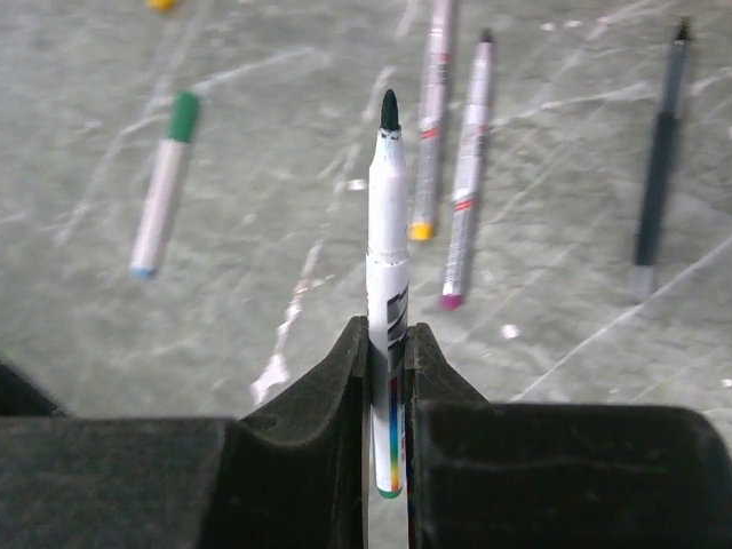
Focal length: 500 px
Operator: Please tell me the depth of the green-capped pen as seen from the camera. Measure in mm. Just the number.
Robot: 320
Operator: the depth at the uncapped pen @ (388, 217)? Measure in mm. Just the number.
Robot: 111
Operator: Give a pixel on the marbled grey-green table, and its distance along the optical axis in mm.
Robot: (57, 285), 389 millimetres
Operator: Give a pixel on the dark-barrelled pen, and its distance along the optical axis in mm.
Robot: (659, 149), 201 millimetres
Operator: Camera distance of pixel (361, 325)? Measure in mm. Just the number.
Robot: 142
